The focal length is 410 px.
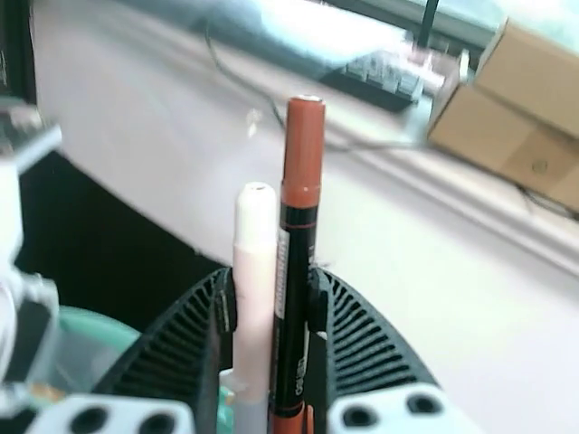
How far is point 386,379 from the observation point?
0.084 m

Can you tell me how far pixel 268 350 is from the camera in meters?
0.130

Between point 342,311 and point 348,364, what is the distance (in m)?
0.019

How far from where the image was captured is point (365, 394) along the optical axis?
0.260 ft

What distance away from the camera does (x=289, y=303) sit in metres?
0.123

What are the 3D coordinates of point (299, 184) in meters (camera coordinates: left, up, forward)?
(-0.003, 0.007, 0.110)

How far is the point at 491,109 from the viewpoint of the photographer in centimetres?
25.9

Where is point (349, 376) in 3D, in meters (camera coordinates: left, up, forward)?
(-0.013, -0.034, 0.084)

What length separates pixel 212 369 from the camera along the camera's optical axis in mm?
93

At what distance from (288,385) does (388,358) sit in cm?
5.4

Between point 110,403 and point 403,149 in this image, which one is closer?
point 110,403

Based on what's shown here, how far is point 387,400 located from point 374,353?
0.54 inches

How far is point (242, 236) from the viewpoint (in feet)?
0.386

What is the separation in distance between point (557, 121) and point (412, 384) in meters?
0.229

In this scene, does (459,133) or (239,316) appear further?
(459,133)

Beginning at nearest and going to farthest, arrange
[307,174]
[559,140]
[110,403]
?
1. [110,403]
2. [307,174]
3. [559,140]

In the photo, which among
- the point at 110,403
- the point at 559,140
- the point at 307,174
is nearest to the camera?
the point at 110,403

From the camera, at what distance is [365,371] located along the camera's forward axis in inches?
3.38

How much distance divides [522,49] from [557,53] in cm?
1.9

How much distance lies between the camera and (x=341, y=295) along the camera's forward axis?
0.372ft

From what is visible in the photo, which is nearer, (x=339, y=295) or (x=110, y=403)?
(x=110, y=403)

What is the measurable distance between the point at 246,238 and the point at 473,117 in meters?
0.211

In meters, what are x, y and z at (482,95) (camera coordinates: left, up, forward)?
(-0.121, 0.073, 0.255)
